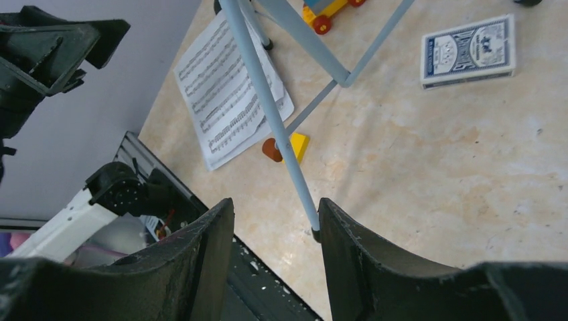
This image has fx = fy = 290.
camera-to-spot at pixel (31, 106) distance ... 0.350m.
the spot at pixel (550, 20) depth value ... 0.295m.
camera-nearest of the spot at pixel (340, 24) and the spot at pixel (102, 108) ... The spot at pixel (340, 24).
